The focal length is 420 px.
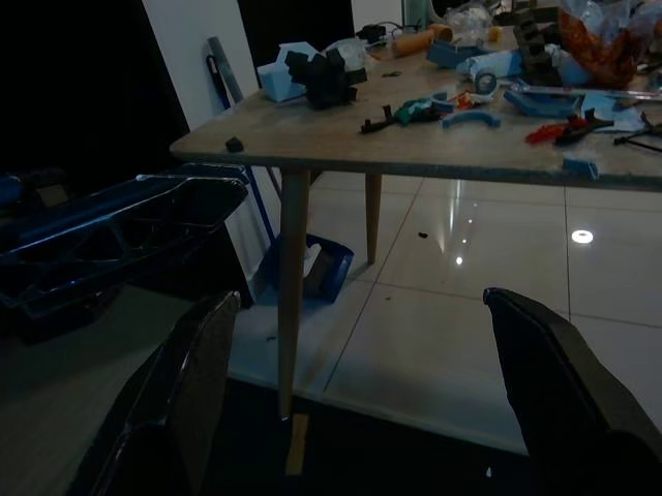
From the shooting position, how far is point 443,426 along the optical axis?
0.91 meters

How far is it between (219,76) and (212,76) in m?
0.02

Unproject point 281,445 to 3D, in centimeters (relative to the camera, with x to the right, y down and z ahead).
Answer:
(-10.5, 45.9, 94.8)

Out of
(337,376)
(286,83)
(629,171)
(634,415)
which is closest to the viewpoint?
(634,415)

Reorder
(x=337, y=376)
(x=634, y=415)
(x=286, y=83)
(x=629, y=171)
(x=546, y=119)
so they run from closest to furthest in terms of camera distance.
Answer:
(x=634, y=415) < (x=629, y=171) < (x=546, y=119) < (x=286, y=83) < (x=337, y=376)

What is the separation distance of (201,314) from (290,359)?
0.85 meters

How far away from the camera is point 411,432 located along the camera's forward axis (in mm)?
908

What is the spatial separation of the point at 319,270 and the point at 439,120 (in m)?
0.81

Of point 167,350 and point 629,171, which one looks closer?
point 167,350

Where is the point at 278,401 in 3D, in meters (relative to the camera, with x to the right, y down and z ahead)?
(-0.116, 0.371, 0.983)

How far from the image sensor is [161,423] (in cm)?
6.6

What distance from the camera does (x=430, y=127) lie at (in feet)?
1.75

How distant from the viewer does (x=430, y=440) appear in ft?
2.90

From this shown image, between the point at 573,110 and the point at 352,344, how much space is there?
0.82m

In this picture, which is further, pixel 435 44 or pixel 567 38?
pixel 435 44

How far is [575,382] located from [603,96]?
1.702ft

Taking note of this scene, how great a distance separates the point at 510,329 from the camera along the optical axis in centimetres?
9.7

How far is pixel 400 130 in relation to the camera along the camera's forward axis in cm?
54.1

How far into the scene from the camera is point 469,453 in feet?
2.79

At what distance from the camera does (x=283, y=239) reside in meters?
0.77

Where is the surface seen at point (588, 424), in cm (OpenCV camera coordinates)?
(4.3, 3.0, 6.9)

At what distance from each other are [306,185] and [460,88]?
0.28 metres

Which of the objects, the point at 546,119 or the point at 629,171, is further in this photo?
the point at 546,119
